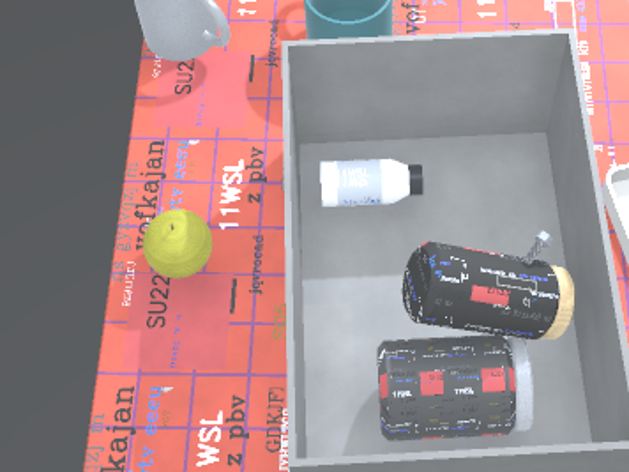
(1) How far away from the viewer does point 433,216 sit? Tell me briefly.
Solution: The depth of point 433,216 is 115.3 cm.
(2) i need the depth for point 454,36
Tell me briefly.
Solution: Point 454,36 lies at roughly 104.5 cm from the camera.
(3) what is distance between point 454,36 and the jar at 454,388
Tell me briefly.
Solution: Going straight from point 454,36 to the jar at 454,388 covers 30.7 cm.
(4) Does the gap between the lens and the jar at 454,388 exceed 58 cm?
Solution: Yep.
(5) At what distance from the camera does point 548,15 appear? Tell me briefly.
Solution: From the viewpoint of this photo, point 548,15 is 126.0 cm away.
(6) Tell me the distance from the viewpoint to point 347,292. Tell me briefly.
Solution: From the lens, point 347,292 is about 112.2 cm away.
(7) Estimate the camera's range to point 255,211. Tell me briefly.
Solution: From the lens, point 255,211 is about 116.9 cm away.
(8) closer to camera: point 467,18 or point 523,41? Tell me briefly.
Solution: In the depth comparison of point 467,18 and point 523,41, the closer one is point 523,41.
